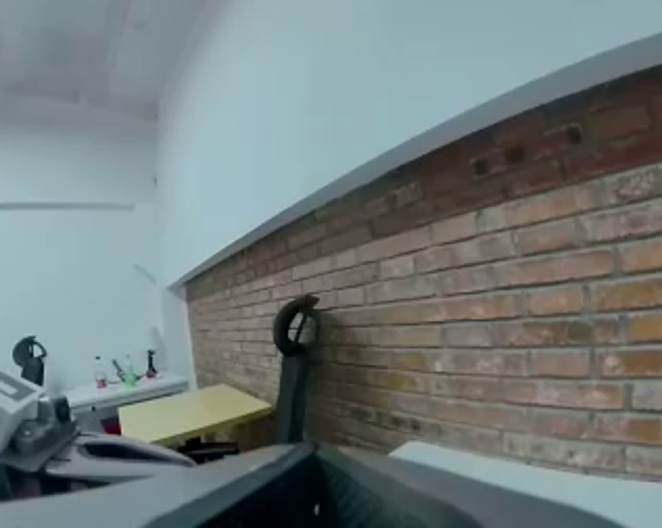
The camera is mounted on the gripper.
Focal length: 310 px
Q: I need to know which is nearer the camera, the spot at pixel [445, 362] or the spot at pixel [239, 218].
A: the spot at pixel [445, 362]
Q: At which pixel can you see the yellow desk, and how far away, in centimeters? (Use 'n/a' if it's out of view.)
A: [195, 414], 116.4 cm
